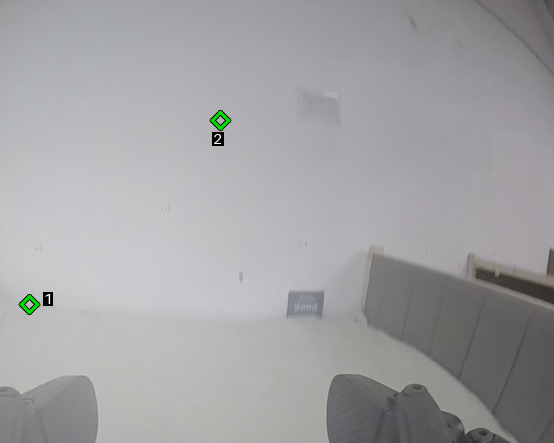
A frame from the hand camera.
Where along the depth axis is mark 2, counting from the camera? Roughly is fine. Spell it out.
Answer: One hundred fourteen centimetres
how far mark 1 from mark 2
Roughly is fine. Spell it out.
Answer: One hundred twenty-one centimetres
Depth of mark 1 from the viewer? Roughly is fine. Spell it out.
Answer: Eighty-two centimetres
